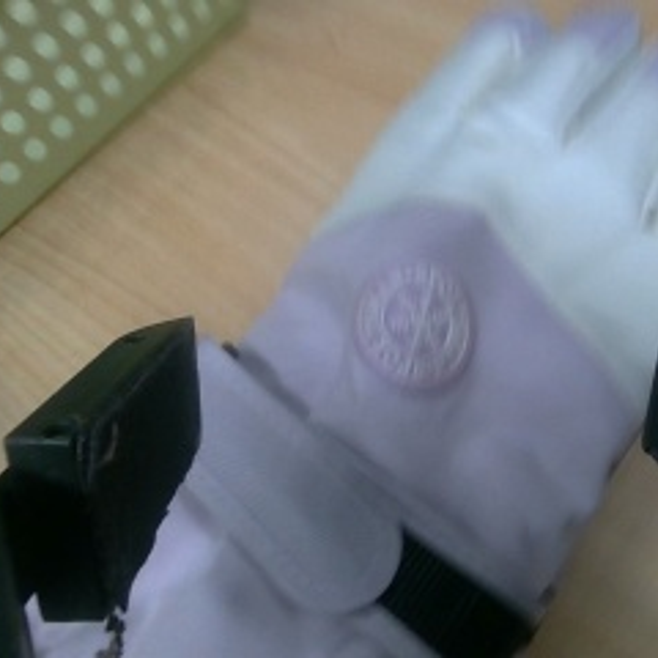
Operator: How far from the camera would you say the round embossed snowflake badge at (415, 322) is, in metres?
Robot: 0.134 m
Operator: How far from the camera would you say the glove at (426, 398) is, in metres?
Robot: 0.132 m
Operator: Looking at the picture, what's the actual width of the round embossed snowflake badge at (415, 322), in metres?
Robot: 0.026 m
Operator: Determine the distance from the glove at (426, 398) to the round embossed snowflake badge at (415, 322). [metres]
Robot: 0.017 m
